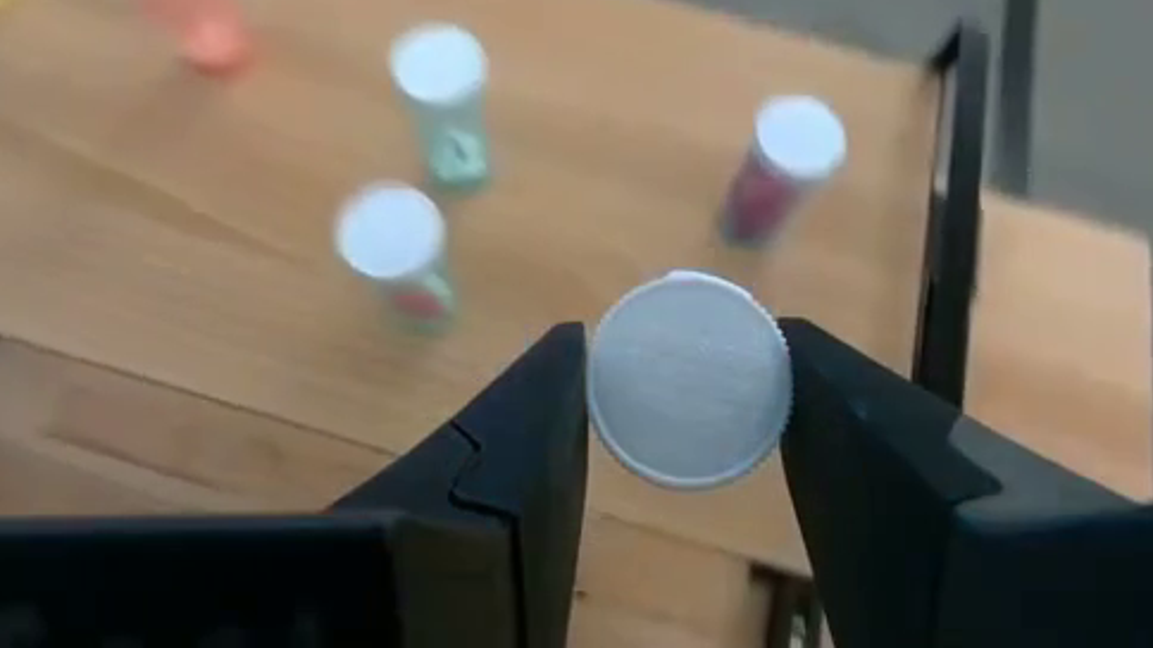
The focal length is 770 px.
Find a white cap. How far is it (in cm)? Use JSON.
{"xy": [689, 389], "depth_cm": 9.6}
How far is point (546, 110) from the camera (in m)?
0.292
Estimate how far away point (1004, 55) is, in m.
1.573
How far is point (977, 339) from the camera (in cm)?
41.7
